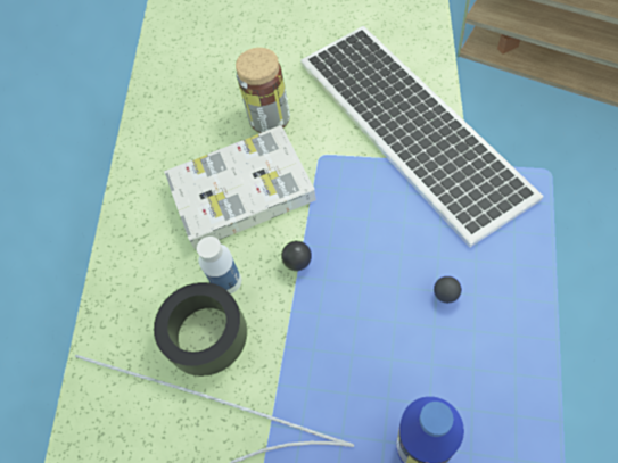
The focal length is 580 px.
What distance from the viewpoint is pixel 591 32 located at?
5.663 feet

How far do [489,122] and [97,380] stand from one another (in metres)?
1.436

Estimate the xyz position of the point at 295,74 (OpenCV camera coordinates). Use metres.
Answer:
(-0.023, -0.267, 0.992)

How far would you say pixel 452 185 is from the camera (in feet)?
2.723

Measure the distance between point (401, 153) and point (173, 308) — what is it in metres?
0.400

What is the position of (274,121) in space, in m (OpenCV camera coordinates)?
(-0.053, -0.172, 0.904)

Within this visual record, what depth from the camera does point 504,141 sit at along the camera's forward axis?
1.755 metres

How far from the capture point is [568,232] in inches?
62.51

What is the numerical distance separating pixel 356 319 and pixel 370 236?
12.7cm

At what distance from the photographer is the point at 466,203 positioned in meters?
0.814

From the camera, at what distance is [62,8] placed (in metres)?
2.258

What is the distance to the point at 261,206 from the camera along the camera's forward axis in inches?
32.63

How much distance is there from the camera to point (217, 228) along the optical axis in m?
0.818

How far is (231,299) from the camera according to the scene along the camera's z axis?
2.444 feet

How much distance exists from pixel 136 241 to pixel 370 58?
481 mm

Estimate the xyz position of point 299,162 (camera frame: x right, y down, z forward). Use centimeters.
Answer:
(-1.4, -10.3, 86.1)

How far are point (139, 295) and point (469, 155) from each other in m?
0.518
